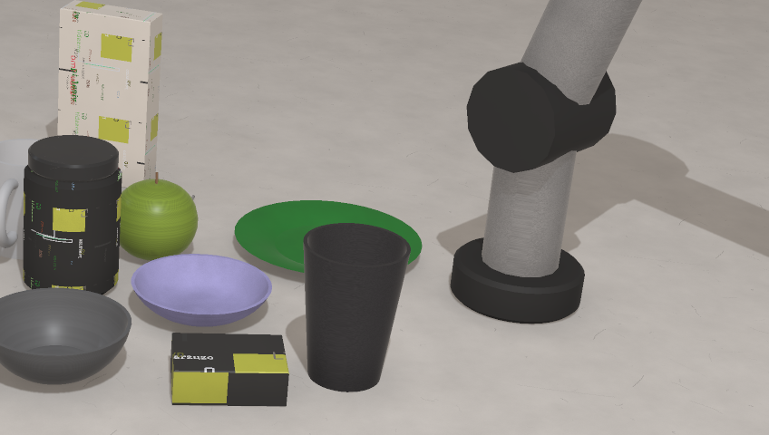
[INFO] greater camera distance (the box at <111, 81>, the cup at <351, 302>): box
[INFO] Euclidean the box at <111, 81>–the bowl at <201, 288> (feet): 1
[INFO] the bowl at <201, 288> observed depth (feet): 4
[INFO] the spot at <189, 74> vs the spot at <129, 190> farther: spot at <189, 74>
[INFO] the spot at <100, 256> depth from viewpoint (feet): 4
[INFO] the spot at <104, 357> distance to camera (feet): 4
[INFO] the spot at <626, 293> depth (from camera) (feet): 5
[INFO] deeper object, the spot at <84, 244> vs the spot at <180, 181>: spot at <180, 181>
